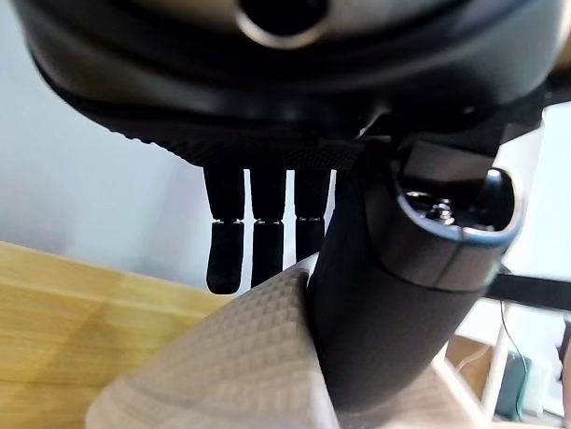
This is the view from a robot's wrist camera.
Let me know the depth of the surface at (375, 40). 42 mm
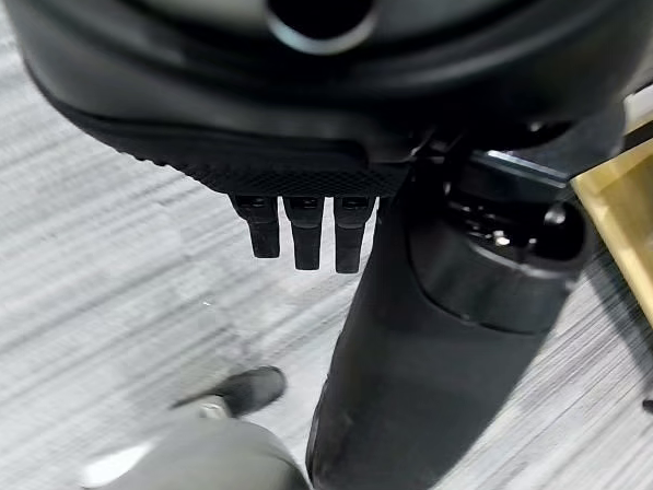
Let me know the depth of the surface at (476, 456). 560 mm
